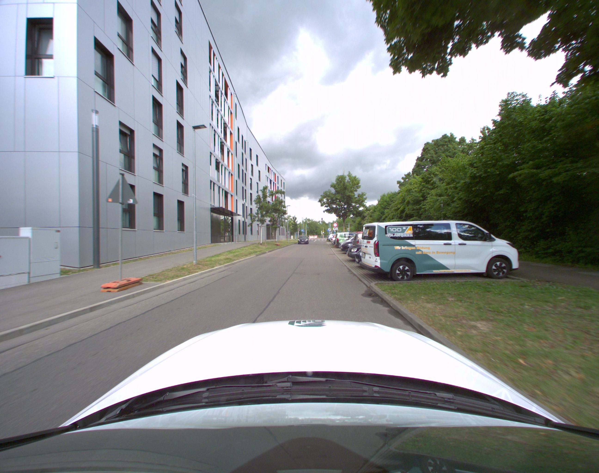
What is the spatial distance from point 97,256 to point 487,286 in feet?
42.7

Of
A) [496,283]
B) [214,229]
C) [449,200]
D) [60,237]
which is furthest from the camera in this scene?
[214,229]

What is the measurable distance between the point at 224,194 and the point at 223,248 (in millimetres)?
11098

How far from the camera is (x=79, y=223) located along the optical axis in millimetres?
8496

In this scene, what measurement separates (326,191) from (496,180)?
18.9m

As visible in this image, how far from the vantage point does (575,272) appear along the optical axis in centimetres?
735

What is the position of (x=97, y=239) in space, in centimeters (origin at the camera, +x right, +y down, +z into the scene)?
(-787, 17, 857)

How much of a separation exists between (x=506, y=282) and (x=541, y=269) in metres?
3.11

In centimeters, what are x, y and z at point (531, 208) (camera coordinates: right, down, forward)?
(1097, -125, 1077)

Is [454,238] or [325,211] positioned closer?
[454,238]

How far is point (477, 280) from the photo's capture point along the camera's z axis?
6.70 metres

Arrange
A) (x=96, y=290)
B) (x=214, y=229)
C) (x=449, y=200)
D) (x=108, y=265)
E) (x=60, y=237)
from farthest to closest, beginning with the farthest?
1. (x=214, y=229)
2. (x=449, y=200)
3. (x=108, y=265)
4. (x=60, y=237)
5. (x=96, y=290)

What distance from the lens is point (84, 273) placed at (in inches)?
298

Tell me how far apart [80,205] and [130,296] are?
19.4 feet

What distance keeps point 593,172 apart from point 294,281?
9600 millimetres

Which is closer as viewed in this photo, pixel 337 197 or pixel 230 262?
pixel 230 262

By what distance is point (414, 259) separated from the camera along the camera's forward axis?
7.12 m

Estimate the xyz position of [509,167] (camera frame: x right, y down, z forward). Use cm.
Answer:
(1014, -328, 1105)

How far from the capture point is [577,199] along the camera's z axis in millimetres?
9413

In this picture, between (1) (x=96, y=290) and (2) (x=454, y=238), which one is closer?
(1) (x=96, y=290)

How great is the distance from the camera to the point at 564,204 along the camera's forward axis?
953 centimetres

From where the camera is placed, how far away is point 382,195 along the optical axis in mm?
44619

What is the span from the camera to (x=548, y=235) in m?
11.1
